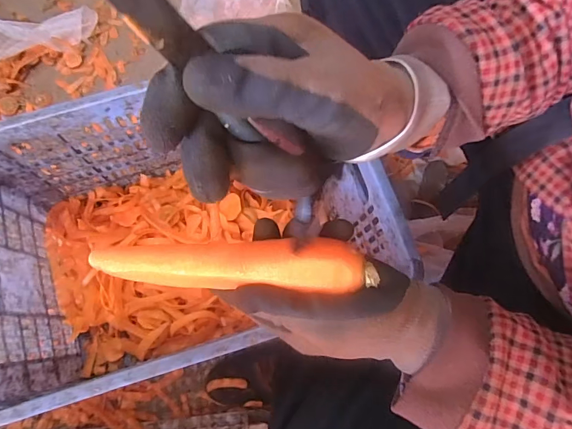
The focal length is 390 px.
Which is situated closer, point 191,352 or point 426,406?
point 426,406

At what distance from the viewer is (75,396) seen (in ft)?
1.254

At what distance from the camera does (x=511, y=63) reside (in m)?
0.253

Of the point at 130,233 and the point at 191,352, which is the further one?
the point at 130,233

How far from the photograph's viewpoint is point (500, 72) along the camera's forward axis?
0.825 ft

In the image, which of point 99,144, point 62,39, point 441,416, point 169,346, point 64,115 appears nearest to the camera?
point 441,416

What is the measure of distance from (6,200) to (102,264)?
0.381 metres

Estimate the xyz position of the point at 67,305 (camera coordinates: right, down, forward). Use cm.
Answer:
(-35.7, 15.0, 61.3)

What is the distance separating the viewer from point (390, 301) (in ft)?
0.850

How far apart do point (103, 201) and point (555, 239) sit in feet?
2.068

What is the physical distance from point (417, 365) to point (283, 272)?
10.4 cm

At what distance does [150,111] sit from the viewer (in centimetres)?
17.1

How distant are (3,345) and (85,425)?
0.227 m

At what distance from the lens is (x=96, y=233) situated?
641 millimetres

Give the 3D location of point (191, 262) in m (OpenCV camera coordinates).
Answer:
(-0.067, 0.035, 0.274)

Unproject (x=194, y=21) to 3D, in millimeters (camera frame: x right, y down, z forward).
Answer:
(-188, -391, 796)

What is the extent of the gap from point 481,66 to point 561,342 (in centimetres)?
19.2

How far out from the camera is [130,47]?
802 millimetres

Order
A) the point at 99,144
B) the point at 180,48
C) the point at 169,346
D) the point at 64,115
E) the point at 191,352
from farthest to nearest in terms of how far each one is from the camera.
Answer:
the point at 169,346 > the point at 99,144 > the point at 64,115 > the point at 191,352 > the point at 180,48

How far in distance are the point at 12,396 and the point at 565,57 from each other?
623mm

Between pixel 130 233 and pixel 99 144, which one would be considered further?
pixel 130 233

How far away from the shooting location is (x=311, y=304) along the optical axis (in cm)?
25.7

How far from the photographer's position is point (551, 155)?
1.024ft
